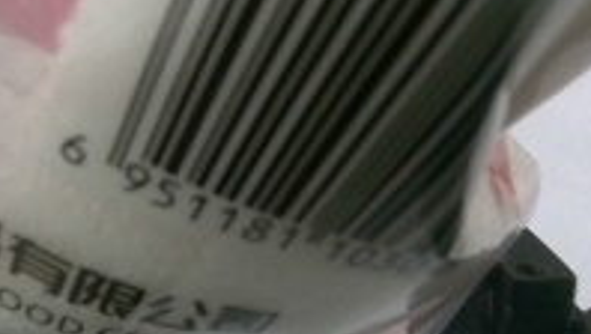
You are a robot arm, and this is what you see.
- In this photo, does the point at (x=359, y=126) lie less than 100 millimetres from the point the shot was taken from?
- yes
- If I'm looking through this camera, how far away is the point at (x=105, y=46)? (in millimetres)
- The point at (x=105, y=46) appears at a camera distance of 44 millimetres.
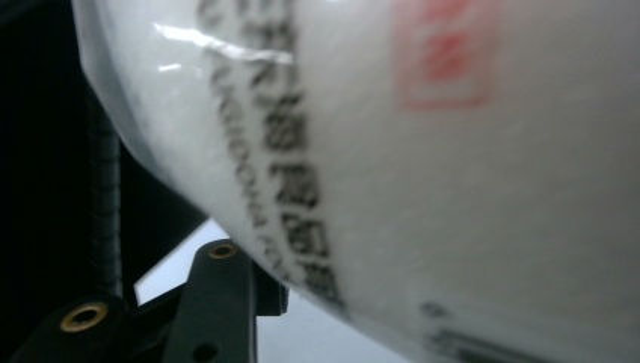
- In this photo, does the point at (x=230, y=269) lie less than 39 millimetres from the point the shot was taken from?
- no
- If I'm looking through this camera, how far away is the point at (x=276, y=347)? (in millimetres)
- The point at (x=276, y=347) appears at a camera distance of 246 millimetres.
